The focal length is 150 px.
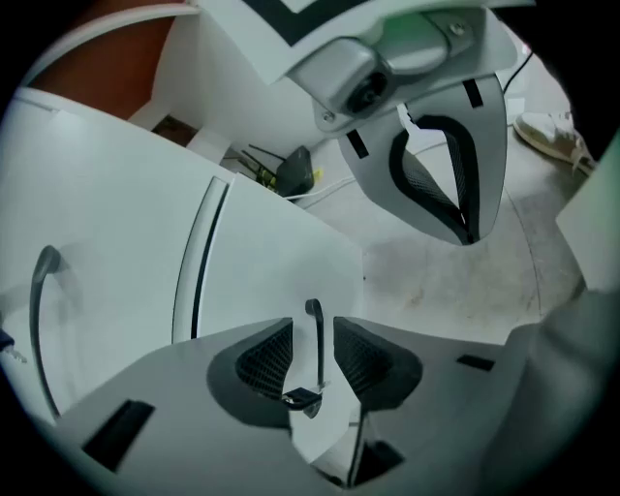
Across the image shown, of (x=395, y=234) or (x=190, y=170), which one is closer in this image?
(x=190, y=170)

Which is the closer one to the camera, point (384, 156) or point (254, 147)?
point (384, 156)

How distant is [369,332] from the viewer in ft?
0.226

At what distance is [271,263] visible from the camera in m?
0.107

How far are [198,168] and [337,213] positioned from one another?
32.9 centimetres

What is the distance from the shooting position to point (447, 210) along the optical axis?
0.068m

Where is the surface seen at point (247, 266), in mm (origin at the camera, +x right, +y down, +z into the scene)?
(-43, 14, 93)

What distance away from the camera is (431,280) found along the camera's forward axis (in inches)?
7.54

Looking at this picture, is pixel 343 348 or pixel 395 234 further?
pixel 395 234

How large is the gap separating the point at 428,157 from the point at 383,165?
11.72 inches

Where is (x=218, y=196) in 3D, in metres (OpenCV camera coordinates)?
(-0.068, -0.036, 0.093)

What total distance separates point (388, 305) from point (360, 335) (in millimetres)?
201

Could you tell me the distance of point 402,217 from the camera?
0.285 feet

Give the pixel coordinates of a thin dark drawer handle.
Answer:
(320, 337)

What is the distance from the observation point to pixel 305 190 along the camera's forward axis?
502 mm

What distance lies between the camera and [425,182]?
7.3 centimetres

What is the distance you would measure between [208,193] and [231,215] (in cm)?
2.5

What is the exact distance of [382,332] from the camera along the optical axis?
66mm
